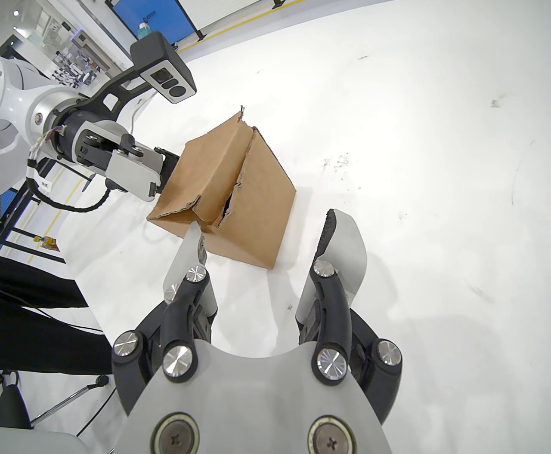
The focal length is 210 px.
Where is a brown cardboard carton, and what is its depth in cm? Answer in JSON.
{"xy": [228, 183], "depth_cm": 13.4}
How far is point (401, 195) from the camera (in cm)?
16.2
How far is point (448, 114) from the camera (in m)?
0.172
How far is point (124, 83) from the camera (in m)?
0.229
